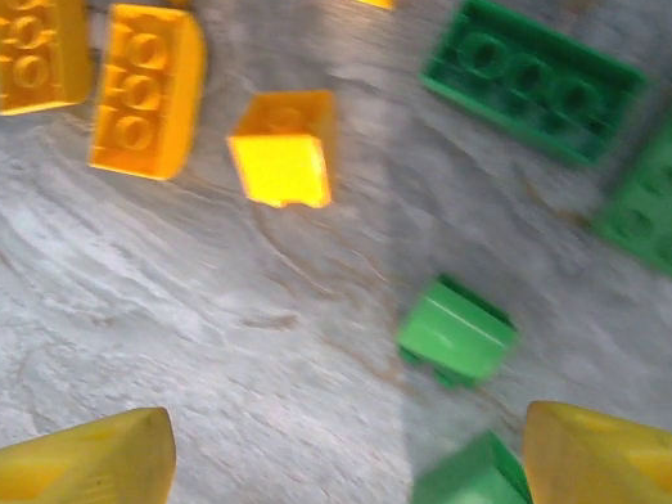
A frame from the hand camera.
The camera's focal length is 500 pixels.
Is the gripper's right side, from the camera's view, the side facing the small green plastic brick at pixel (560, 94)?
Yes
Ranked by vertical place in the image, with rank 1 nearest the top edge, which of the small green block at pixel (472, 502) or the yellow brick at pixel (283, 142) has the lower-numbered rank?
The yellow brick
If this photo were rotated a full 360 degrees, would the small green block at pixel (472, 502) end up to the left or right of the yellow brick at pixel (283, 142)?
Right
Would the small green block at pixel (472, 502) have to move leftward in the picture to reach its centre?
Yes
Suppose the yellow brick at pixel (283, 142) leans over sideways onto the small green plastic brick at pixel (560, 94). Which side of the yellow brick at pixel (283, 142) should be propped, left or right, camera's view?
Right
